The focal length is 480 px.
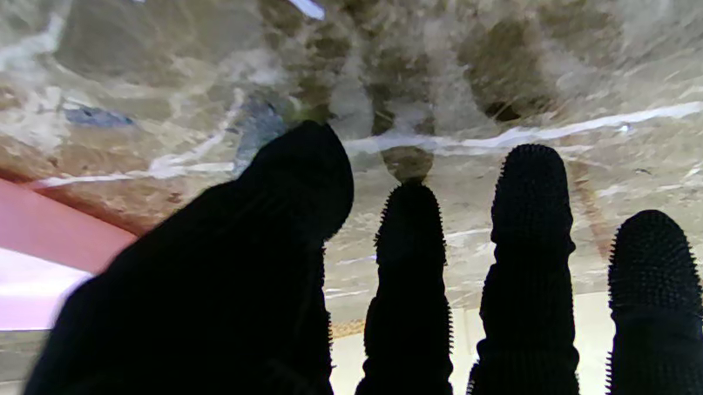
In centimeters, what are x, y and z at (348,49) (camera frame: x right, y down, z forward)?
(0.0, -3.0, 9.6)

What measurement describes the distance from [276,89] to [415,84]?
0.031 m

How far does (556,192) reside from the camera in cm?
10.5

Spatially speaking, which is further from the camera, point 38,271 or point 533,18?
point 38,271

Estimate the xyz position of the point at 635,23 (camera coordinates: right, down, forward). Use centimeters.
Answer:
(5.6, -3.4, 9.0)

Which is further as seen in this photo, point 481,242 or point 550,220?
point 481,242

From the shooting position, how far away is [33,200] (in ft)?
0.463

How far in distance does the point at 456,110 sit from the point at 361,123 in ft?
0.077

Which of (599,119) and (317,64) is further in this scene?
(599,119)

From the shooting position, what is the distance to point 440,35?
0.304 feet

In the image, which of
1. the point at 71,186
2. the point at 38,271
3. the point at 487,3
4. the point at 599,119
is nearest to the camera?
the point at 487,3

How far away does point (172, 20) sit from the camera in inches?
3.49

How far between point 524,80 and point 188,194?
0.107 meters

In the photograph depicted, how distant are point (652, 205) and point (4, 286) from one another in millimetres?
278

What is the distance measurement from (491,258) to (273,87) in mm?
170

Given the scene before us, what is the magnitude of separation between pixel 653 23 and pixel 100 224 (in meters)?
0.165

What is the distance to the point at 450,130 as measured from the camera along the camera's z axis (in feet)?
0.408

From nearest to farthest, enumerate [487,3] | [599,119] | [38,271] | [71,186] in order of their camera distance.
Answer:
[487,3] < [599,119] < [71,186] < [38,271]

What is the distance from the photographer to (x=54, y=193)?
15.1 centimetres

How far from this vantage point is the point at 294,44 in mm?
95

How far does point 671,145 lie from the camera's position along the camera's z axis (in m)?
0.136

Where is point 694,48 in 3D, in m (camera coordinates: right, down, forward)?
(0.073, -0.032, 0.097)

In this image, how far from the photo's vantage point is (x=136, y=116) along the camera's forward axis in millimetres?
115
